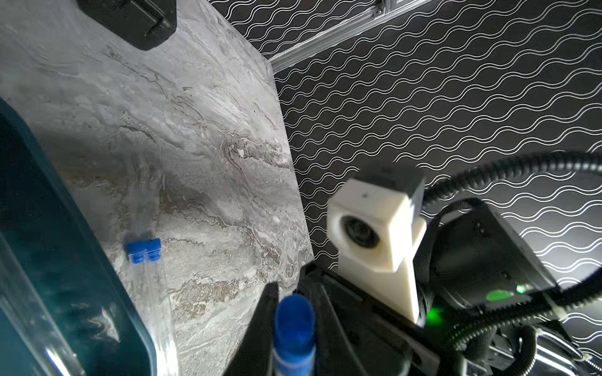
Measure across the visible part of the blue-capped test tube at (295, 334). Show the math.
Actual span ≈ 1.3 cm
Edges: (274, 334), (315, 334)
Span in pixels = 315 - 274 = 41 px
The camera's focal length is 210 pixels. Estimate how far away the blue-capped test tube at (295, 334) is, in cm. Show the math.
Distance = focal length * actual span / span in pixels = 210 * 1.3 / 41 = 6.7 cm
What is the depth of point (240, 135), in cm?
44.5
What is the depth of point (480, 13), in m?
0.558
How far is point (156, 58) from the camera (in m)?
0.288
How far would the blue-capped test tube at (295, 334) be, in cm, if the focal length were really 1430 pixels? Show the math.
Distance = focal length * actual span / span in pixels = 1430 * 1.3 / 41 = 45.3 cm
